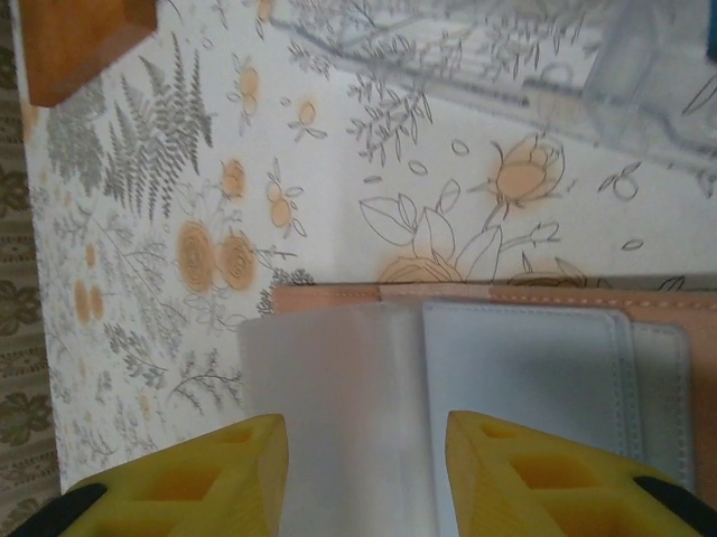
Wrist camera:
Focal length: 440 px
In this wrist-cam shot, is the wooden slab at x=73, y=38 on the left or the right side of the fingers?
Left for the wooden slab at x=73, y=38.
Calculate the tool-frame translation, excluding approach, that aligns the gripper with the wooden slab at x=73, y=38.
You'd move 0.189 metres to the left and 0.088 metres up.
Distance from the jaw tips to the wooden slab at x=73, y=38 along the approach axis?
0.253 metres ahead.
